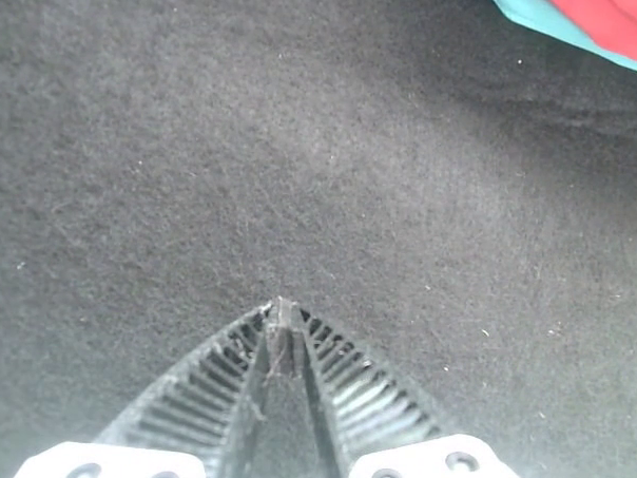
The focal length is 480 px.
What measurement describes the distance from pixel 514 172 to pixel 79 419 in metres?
0.17

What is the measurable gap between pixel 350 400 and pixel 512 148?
129mm

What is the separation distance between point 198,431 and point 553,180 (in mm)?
157

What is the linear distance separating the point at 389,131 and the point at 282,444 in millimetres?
112

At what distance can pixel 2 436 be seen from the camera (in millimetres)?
136

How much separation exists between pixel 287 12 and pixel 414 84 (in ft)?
0.18

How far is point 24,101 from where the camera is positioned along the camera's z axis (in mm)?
155

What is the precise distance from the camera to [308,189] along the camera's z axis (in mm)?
165

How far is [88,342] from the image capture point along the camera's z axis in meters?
0.14

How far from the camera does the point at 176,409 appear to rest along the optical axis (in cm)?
8.9

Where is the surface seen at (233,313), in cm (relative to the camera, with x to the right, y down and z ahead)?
(-2.7, 2.4, 15.3)

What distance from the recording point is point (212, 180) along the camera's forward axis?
0.527 feet

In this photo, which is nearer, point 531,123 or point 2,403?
point 2,403

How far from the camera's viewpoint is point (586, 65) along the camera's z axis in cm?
19.6

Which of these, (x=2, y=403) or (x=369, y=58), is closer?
(x=2, y=403)

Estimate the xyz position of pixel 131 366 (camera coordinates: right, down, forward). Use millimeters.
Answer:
(-57, 39, 146)

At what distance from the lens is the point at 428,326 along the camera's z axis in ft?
0.54

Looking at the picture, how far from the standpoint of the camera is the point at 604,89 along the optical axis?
0.640ft

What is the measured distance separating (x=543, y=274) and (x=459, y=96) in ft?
0.24

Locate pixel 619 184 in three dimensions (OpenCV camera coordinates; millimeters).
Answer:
(116, -21, 188)
